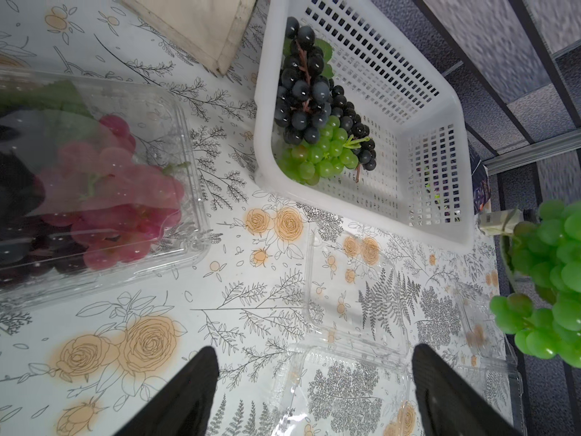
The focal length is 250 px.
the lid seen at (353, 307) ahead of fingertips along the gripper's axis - 18.7 centimeters
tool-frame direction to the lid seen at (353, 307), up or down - down
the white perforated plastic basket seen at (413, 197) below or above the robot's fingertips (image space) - above
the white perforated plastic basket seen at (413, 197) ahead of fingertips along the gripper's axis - 33.2 centimeters
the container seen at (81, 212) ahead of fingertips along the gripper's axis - 6.6 centimeters
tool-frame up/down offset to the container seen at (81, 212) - up: 2.6 centimeters
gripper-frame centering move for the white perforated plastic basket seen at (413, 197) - right: 17.7 centimeters, down: 7.7 centimeters
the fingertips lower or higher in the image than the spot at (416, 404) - higher
